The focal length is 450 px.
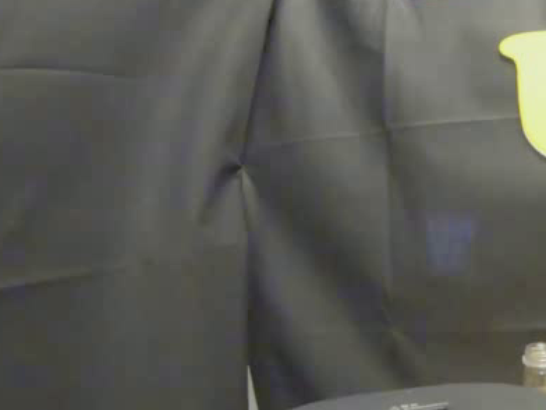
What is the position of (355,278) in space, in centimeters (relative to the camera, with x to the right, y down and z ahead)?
(15.1, 15.1, 79.1)

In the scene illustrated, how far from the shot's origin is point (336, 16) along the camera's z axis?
3.183 feet

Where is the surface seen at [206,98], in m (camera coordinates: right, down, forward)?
(-0.165, -0.267, 0.974)

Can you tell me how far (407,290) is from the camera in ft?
2.389

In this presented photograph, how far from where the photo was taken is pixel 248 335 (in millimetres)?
926

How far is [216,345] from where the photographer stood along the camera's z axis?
865 mm

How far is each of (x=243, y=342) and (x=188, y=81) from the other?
2.086 ft

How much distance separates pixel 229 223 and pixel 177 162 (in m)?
0.187

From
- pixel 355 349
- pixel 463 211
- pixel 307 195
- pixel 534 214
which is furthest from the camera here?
pixel 307 195

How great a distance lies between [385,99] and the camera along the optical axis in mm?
829

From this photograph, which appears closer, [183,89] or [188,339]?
[188,339]

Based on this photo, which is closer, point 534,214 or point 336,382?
point 534,214

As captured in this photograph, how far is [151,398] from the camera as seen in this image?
2.438 ft

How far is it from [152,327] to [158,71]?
564 millimetres

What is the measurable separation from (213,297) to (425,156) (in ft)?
1.667

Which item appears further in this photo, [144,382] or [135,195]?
[135,195]

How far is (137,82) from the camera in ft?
2.846

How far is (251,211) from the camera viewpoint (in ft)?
3.149

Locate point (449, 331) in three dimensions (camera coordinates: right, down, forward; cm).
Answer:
(29.2, 24.0, 67.4)

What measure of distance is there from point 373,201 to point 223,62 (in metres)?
0.541

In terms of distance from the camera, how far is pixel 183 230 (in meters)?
0.883

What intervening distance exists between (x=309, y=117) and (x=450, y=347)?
58.7 centimetres

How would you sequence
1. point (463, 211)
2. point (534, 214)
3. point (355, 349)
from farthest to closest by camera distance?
point (355, 349) → point (463, 211) → point (534, 214)
